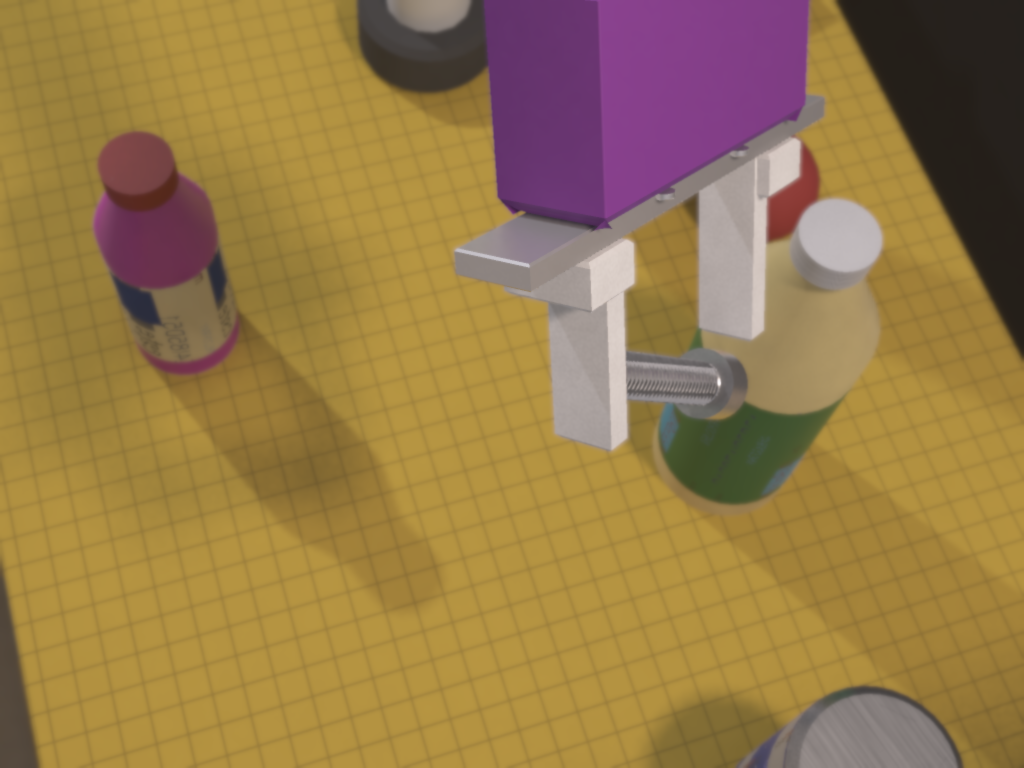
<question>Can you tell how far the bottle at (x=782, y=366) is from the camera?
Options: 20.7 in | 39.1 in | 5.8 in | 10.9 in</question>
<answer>20.7 in</answer>
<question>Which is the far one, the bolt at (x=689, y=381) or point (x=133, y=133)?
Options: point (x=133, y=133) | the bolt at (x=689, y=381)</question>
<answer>point (x=133, y=133)</answer>
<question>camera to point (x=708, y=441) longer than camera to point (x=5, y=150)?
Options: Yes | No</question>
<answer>No</answer>
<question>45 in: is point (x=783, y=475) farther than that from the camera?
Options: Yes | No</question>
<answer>No</answer>
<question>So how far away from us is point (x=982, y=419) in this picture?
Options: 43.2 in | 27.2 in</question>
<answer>27.2 in</answer>
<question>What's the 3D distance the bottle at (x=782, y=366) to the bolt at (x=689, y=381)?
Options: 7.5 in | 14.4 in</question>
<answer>7.5 in</answer>
